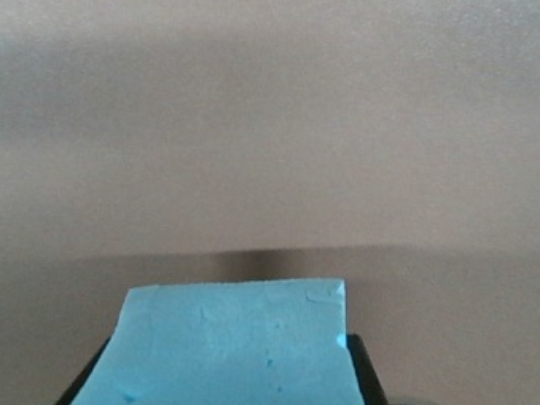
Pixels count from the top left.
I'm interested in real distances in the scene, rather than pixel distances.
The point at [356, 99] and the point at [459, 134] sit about 3 centimetres from each other.
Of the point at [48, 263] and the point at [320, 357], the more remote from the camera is the point at [48, 263].
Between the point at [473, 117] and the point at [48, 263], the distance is 14 centimetres.
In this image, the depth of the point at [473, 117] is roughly 18 centimetres.
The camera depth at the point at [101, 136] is 19 centimetres.
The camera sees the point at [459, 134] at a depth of 18 centimetres.
